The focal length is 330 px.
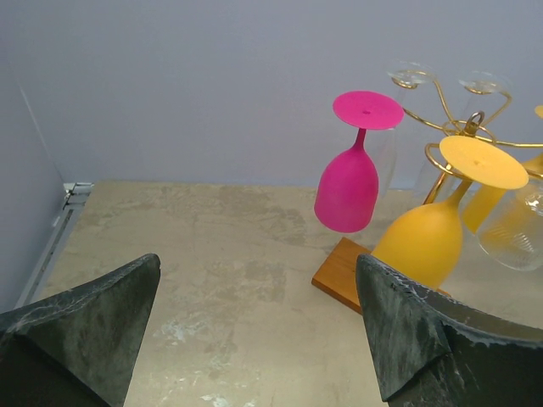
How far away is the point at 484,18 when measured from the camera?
1.857 feet

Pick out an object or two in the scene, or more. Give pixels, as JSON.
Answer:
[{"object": "pink glass", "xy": [347, 188]}]

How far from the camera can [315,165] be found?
75.3cm

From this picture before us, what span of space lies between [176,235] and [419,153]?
0.567 m

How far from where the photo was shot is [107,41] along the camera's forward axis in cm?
52.9

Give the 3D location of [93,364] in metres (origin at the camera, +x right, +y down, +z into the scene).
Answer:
(-0.052, 0.045, 0.093)

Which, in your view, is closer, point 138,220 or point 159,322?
point 159,322

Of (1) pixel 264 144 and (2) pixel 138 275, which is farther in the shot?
(1) pixel 264 144

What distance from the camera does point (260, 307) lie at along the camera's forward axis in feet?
1.761

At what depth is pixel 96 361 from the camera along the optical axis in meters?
0.094

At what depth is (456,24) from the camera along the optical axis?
56.8cm

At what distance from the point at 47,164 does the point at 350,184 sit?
598mm

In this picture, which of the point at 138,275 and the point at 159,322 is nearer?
the point at 138,275

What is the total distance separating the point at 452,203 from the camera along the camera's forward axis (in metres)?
0.318

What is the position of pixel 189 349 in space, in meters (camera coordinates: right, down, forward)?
(-0.125, 0.209, 0.478)

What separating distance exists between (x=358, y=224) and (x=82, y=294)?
0.382 meters

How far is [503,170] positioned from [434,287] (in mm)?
148

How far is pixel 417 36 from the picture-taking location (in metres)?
0.576
